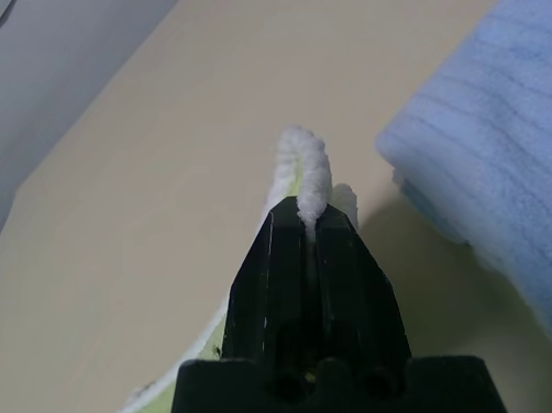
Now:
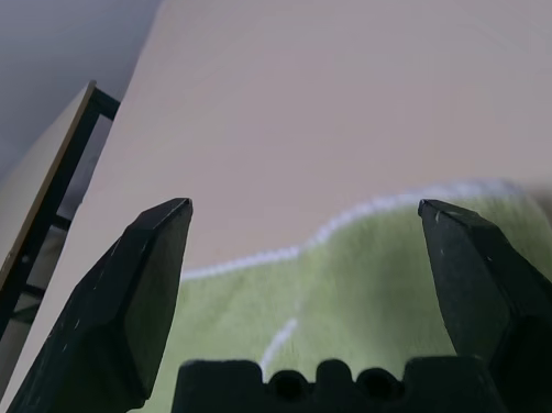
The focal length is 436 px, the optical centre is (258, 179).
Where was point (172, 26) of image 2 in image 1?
[22, 215]
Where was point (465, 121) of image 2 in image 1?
[185, 296]
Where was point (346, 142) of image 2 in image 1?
[123, 322]
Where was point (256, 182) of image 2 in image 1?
[65, 370]
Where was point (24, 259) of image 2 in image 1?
out of view
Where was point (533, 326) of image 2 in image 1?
on the gripper
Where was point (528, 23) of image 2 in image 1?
[217, 219]
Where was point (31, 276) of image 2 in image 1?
out of view
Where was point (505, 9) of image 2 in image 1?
[209, 208]
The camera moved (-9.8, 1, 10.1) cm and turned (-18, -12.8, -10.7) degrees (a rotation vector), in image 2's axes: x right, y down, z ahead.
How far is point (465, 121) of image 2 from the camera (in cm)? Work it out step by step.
Same point in image 1: (185, 296)
Lens distortion: small
Without the rotation = (185, 296) rotated by (18, 12.8, 10.7) degrees = (277, 150)
Disparity in x = 277 - 465 = -188 px
Pixels from centre = 277 - 258 = 19 px
Depth = (focal length · move right - pixels from centre · move ahead) / disparity = (436 · (-9.8) - 19 · 10.1) / (-188) = (-4272.8 - 191.9) / (-188) = -4464.7 / (-188) = 23.7 cm
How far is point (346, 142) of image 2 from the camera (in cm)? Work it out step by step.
Same point in image 1: (123, 322)
Lens distortion: small
Without the rotation = (123, 322) rotated by (18, 12.8, 10.7) degrees = (218, 161)
Disparity in x = 218 - 346 = -128 px
Pixels from centre = 218 - 258 = -40 px
Depth = (focal length · move right - pixels from centre · move ahead) / disparity = (436 · (-9.8) - (-40) · 10.1) / (-128) = (-4272.8 - (-404)) / (-128) = -3868.8 / (-128) = 30.2 cm
